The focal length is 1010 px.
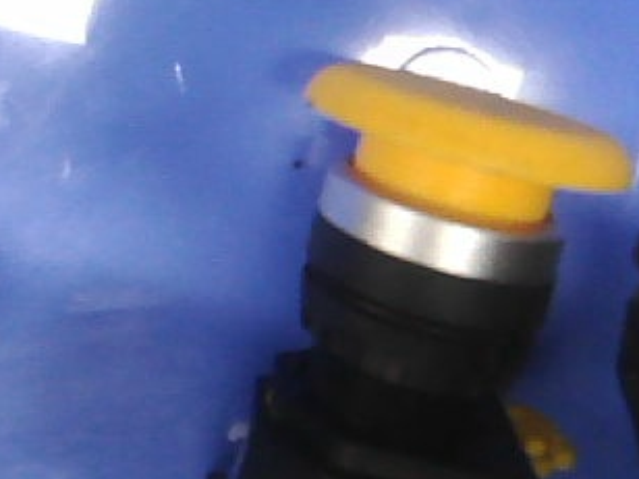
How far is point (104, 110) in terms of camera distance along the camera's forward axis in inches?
5.38

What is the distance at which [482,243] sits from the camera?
11.0 cm

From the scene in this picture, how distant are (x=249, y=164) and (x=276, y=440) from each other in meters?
0.04

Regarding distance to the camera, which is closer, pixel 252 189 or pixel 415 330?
pixel 415 330

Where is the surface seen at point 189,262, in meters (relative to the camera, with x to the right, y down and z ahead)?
(-0.018, 0.003, 0.141)

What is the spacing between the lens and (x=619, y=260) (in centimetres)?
14.4

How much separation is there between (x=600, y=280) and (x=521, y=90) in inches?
1.12

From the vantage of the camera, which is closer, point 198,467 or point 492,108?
point 492,108

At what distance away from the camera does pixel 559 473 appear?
0.490ft

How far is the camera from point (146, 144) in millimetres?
138

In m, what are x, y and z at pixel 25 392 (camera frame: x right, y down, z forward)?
(-0.040, 0.021, 0.143)

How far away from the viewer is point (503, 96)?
13.9 cm

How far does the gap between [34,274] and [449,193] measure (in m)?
0.06

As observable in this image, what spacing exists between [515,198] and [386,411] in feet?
0.09

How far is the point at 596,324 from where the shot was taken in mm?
145

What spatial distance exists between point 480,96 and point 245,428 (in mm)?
55

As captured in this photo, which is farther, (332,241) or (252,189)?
(252,189)

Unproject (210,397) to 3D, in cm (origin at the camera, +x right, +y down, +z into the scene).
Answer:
(-1.5, 2.2, 14.5)

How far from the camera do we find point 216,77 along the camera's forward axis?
0.448 ft

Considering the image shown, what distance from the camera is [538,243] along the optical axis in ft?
0.37

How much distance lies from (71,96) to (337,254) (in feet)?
0.15
